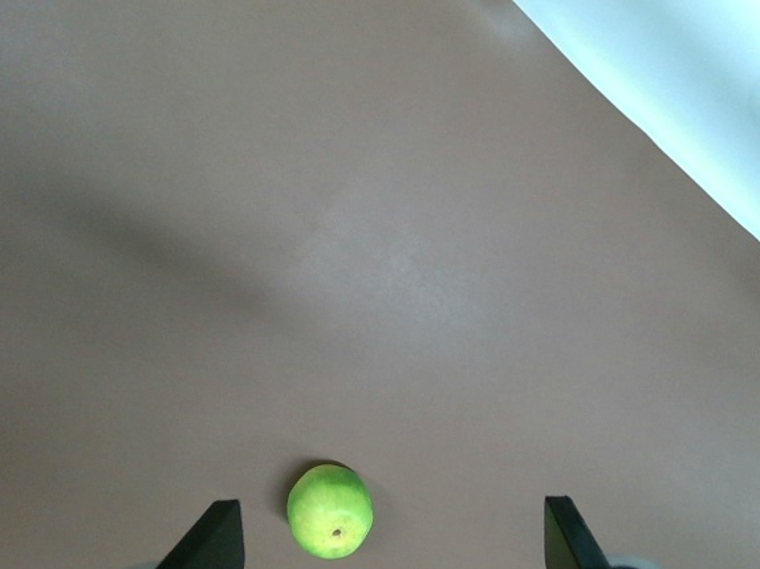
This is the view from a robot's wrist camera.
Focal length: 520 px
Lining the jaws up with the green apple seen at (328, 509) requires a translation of 73 millimeters to the left and 136 millimeters down.
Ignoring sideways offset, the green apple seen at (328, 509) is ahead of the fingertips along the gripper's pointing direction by 266 millimeters.
